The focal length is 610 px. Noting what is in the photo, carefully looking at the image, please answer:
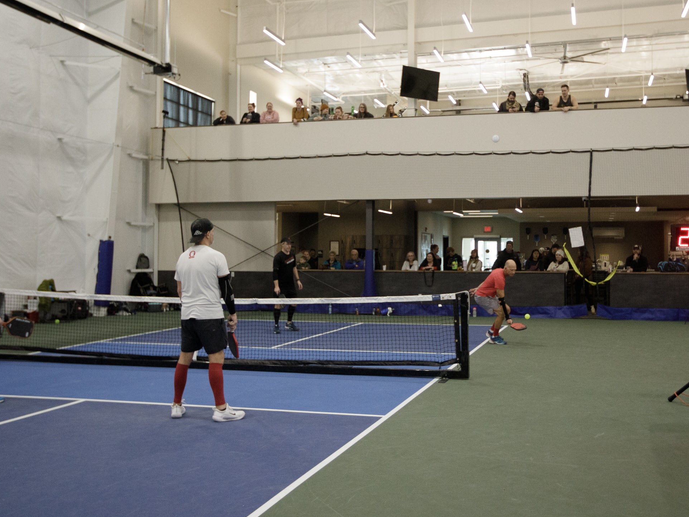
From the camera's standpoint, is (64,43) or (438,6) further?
(438,6)

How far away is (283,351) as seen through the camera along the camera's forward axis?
33.3ft

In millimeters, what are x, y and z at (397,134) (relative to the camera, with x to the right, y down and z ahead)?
(1413, -3266, 15951)

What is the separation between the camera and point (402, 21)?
2013 centimetres

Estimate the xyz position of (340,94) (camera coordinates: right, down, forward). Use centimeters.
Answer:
(-11, -729, 2731)

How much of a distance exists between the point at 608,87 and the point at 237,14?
15.0 meters

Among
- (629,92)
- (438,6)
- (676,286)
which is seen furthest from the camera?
(629,92)

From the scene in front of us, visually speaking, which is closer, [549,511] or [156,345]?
[549,511]

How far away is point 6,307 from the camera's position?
47.2 ft

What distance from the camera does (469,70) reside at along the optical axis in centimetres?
2324

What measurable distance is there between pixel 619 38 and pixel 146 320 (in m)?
15.7

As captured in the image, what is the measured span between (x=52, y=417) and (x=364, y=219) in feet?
54.9

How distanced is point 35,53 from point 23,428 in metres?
12.2

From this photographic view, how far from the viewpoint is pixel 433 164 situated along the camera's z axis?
15583mm

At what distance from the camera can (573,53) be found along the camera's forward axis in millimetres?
21847

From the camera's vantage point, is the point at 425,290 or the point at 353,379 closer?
the point at 353,379

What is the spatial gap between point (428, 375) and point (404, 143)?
30.4ft

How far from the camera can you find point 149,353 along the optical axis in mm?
10134

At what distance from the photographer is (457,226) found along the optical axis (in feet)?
89.7

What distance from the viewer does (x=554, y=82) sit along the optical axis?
24555 mm

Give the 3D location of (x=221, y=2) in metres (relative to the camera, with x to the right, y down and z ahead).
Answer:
(-4.19, -8.87, 21.62)

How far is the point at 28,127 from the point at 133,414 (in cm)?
1134

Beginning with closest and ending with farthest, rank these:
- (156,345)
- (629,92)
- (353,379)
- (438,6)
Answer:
1. (353,379)
2. (156,345)
3. (438,6)
4. (629,92)
